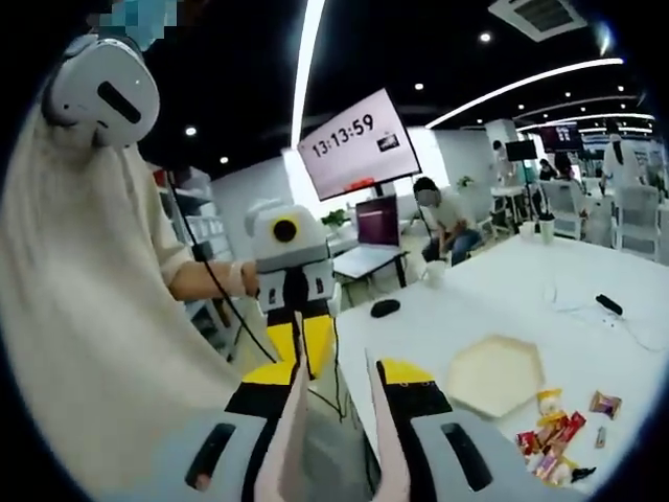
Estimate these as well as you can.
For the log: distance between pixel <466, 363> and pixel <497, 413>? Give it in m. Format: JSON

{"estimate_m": 0.15}

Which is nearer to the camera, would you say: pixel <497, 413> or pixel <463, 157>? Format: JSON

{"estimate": "pixel <497, 413>"}

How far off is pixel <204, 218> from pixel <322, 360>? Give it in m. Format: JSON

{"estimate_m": 2.73}

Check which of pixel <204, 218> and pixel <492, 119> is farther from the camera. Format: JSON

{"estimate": "pixel <492, 119>"}

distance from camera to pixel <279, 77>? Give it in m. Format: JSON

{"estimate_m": 2.04}

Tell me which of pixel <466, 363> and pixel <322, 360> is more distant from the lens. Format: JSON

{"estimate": "pixel <466, 363>"}

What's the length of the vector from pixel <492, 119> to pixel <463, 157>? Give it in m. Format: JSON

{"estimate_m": 1.62}

